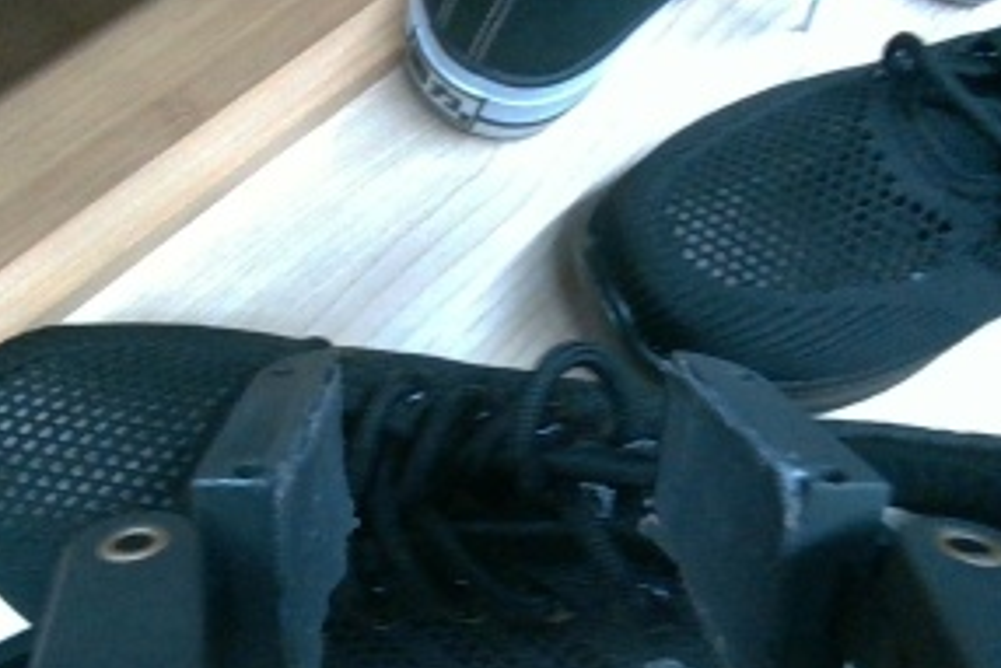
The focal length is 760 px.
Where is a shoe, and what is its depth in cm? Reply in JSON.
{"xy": [932, 187], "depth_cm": 19.1}
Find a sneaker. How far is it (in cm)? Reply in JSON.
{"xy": [519, 655], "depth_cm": 14.9}
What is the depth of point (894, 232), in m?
0.19
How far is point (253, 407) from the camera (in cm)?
9.1
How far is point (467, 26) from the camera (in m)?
0.22
